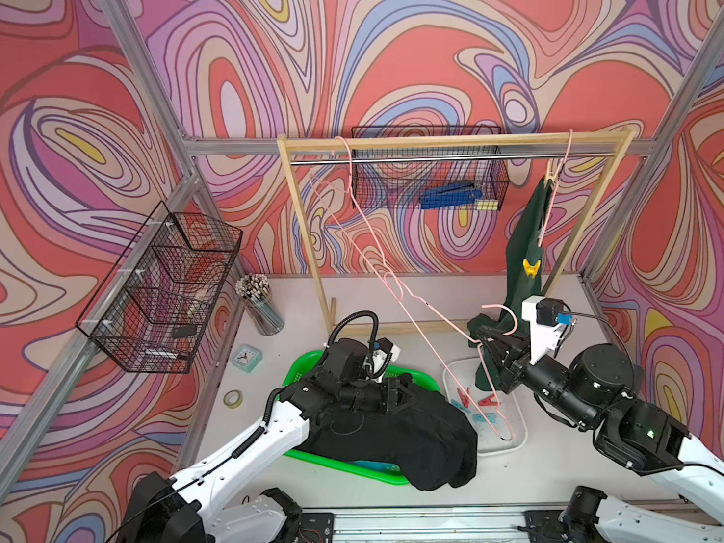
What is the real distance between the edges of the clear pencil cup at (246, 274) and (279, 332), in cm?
19.9
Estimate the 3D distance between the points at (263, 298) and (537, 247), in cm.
69.3
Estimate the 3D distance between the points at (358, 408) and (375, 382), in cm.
6.1
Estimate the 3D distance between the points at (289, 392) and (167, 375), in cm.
49.2
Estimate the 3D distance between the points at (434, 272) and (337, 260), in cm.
33.8
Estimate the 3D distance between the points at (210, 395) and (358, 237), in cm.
62.3
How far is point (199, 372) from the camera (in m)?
1.009
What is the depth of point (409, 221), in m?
1.114
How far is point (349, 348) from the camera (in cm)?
61.5
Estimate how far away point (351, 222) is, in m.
1.112
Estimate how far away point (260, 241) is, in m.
1.159
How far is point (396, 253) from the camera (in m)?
1.212
